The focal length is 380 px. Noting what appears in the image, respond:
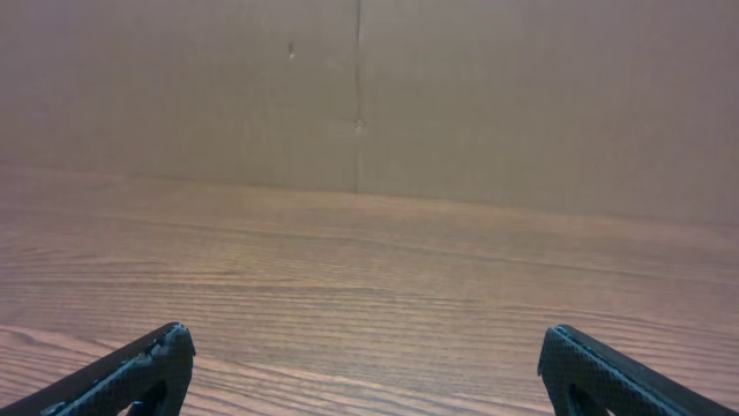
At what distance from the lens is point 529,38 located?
1.663 ft

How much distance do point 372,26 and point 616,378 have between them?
0.54 meters

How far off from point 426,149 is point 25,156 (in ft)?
2.50

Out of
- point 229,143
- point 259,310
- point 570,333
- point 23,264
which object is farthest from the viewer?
point 229,143

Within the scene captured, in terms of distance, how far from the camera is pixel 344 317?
37.0cm

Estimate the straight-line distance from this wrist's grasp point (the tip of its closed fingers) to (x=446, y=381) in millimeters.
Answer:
244

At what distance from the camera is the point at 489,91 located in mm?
544

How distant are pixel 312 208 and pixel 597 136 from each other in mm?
440

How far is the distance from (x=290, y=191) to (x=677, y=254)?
57.3 cm

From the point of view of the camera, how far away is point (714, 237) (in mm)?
534

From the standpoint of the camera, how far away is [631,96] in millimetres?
518

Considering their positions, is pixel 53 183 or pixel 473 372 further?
pixel 53 183

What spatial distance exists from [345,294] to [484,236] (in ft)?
0.75

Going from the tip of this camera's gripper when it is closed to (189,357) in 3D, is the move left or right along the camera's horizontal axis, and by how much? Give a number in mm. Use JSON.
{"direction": "left", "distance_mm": 45}

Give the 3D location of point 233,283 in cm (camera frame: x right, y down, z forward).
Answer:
(-14.6, 8.6, 41.4)

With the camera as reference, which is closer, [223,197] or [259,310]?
[259,310]

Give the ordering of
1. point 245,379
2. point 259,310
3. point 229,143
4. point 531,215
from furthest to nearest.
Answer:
point 229,143 > point 531,215 > point 259,310 > point 245,379

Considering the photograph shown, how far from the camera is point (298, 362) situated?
1.045ft

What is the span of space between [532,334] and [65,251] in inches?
21.61

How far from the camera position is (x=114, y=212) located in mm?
561

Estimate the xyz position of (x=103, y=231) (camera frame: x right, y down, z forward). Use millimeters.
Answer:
(-361, 35, 510)

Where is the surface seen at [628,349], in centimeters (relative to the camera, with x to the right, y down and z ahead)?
(24.0, 13.1, 33.9)

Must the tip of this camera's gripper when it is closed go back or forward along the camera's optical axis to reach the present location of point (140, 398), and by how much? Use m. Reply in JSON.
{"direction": "back", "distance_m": 0.020}

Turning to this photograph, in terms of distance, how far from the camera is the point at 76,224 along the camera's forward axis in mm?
525

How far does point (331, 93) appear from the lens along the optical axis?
57.8 cm

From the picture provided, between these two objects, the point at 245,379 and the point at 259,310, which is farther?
the point at 259,310

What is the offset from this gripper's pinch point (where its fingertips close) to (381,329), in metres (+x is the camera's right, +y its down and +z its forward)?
(0.015, 0.082, 0.260)
